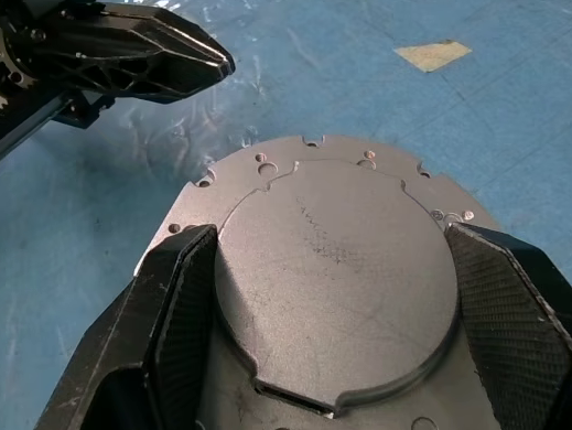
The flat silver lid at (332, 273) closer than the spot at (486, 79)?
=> Yep.
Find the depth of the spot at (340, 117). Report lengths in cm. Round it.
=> The camera is separated from the spot at (340, 117) by 20 centimetres.
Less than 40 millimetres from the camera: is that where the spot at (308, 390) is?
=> Nope.
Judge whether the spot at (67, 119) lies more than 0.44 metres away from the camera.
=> Nope.
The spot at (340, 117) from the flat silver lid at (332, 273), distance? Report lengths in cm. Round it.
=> The actual distance between the spot at (340, 117) and the flat silver lid at (332, 273) is close to 12 centimetres.
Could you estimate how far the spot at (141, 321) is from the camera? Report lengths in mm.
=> The spot at (141, 321) lies at roughly 66 millimetres from the camera.
